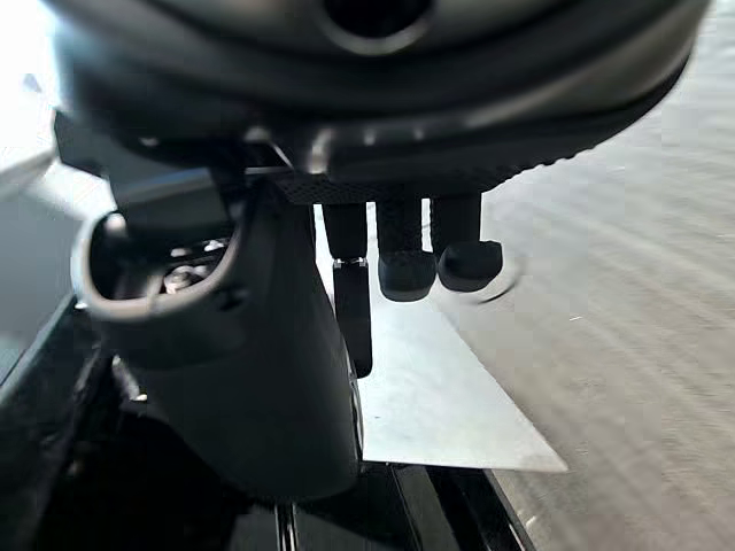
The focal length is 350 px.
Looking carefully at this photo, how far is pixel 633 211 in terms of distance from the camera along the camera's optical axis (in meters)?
0.638

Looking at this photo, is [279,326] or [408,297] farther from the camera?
[408,297]

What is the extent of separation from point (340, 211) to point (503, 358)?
0.649 m

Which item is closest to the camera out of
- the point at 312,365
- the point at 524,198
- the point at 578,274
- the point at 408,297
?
the point at 312,365

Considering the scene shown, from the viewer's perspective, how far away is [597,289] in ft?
2.027

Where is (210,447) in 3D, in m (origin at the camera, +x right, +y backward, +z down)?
(-0.028, -0.058, 0.028)

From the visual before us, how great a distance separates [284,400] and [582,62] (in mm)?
62

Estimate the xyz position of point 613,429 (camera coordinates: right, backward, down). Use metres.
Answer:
(0.350, -0.510, 0.216)

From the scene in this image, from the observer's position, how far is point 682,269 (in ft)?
1.784

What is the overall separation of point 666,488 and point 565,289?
1.090 feet

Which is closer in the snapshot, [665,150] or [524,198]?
[665,150]

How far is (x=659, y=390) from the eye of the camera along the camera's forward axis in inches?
19.45

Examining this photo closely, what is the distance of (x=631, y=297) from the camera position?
22.67 inches

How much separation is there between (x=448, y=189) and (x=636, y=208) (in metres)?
0.712

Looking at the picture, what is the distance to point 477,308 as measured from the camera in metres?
0.781

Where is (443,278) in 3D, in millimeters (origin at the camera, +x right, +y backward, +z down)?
(26, -132, -2)

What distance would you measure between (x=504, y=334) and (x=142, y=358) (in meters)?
0.724

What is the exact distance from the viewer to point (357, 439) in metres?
0.099

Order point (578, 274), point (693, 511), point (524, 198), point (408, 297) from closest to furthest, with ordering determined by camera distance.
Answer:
point (408, 297), point (693, 511), point (578, 274), point (524, 198)

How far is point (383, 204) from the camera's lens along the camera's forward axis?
11.7cm

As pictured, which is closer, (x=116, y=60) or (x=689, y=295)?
(x=116, y=60)

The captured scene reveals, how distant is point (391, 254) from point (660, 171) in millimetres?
756

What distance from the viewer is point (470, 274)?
0.421 feet
